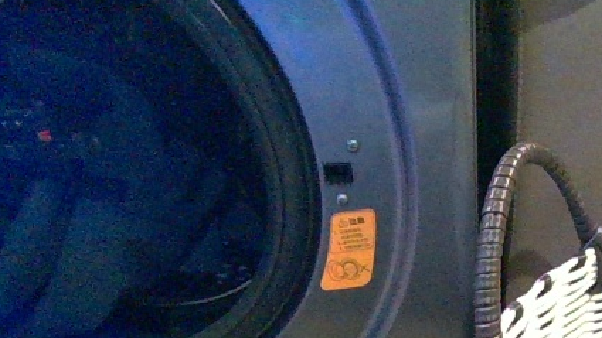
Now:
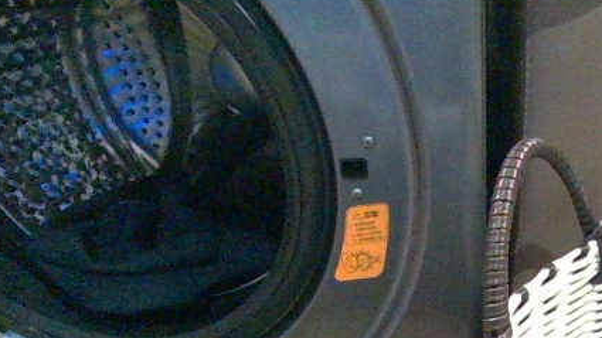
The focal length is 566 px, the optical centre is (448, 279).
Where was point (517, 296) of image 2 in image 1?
[511, 312]
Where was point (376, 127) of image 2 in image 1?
[361, 130]
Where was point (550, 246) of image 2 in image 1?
[548, 252]
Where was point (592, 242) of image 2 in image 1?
[590, 250]
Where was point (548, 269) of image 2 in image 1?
[544, 281]
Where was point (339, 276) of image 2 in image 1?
[324, 285]
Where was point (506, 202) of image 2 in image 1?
[498, 215]
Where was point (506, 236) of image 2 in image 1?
[498, 251]
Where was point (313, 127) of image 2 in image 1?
[295, 131]
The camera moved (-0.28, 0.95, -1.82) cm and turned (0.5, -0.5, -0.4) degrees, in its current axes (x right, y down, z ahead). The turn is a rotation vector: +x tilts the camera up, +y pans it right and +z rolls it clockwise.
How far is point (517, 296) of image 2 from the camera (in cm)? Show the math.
Match in image 1: (511, 312)
Lens distortion: small
Corrected for the turn = (511, 312) rotated by (-0.5, 0.5, 0.4) degrees = (516, 317)
Disparity in y = 317 - 296 = 21 px
Pixels from centre = 317 - 279 = 38 px
Depth = (focal length * move down - pixels from centre * move ahead) / disparity = (566 * 0.95 - 38 * (-1.82)) / 21 = (537.7 - (-69.16)) / 21 = 606.86 / 21 = 28.9 cm
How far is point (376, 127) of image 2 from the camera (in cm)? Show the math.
Match in image 1: (361, 130)
Lens distortion: small
Corrected for the turn = (361, 130) rotated by (-0.5, 0.5, 0.4) degrees = (367, 135)
Disparity in x = 367 - 376 = -9 px, too small to triangulate
Depth ≈ 36.3 cm
